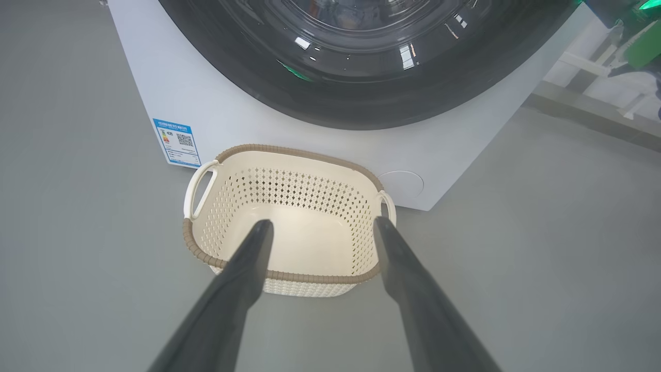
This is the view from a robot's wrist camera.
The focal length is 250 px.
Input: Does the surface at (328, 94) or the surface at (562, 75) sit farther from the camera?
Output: the surface at (562, 75)
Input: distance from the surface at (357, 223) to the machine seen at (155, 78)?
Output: around 41.3cm
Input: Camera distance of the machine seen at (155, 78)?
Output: around 37.1cm
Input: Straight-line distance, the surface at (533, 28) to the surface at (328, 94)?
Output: around 23.5cm
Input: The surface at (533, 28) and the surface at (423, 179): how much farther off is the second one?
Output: around 24.1cm
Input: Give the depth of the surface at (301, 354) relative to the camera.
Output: around 35.8cm
